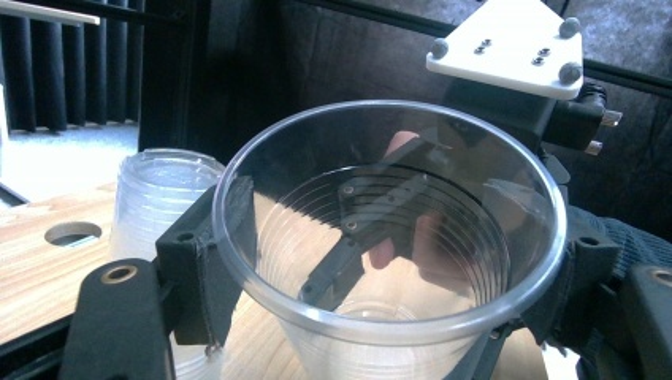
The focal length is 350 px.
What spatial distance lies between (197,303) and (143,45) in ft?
4.86

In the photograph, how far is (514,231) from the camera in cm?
9.0

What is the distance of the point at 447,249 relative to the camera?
4.87 inches

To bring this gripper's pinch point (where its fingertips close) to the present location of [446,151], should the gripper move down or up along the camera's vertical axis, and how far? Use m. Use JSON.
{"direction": "up", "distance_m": 0.020}

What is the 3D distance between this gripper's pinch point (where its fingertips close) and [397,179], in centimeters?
2.5

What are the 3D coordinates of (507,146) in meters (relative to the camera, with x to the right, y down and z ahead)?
(0.046, -0.012, 0.092)

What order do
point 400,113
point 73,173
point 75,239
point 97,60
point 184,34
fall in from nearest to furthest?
point 400,113
point 75,239
point 184,34
point 73,173
point 97,60

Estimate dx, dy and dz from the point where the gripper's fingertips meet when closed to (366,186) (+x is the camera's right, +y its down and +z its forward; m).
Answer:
(0.003, -0.009, 0.022)

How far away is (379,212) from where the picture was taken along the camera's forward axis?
5.44 inches

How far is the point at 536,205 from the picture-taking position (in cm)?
8.2

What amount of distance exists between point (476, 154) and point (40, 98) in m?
2.41

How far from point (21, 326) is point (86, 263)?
8.2 centimetres

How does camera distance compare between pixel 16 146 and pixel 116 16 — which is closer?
pixel 116 16

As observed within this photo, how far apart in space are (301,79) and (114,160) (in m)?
1.18

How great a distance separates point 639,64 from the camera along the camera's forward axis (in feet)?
3.02

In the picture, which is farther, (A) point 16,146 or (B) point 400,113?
(A) point 16,146

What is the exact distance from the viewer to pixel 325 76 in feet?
4.32

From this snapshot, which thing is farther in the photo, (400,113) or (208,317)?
(400,113)

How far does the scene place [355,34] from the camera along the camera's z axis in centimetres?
122.4

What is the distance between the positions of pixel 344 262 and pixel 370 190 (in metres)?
0.03

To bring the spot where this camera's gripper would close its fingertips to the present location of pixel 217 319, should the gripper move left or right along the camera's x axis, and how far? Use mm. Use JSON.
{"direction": "left", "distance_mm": 36}

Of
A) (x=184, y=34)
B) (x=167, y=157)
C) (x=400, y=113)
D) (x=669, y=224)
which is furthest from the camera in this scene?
(x=184, y=34)

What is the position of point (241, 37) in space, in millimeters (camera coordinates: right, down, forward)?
(-384, -626, 1399)

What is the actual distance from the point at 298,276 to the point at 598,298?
0.09 meters

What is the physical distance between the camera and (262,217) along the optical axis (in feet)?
0.36

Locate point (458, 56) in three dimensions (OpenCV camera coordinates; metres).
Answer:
(0.055, -0.060, 0.153)

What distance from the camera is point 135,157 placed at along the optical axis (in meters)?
0.16
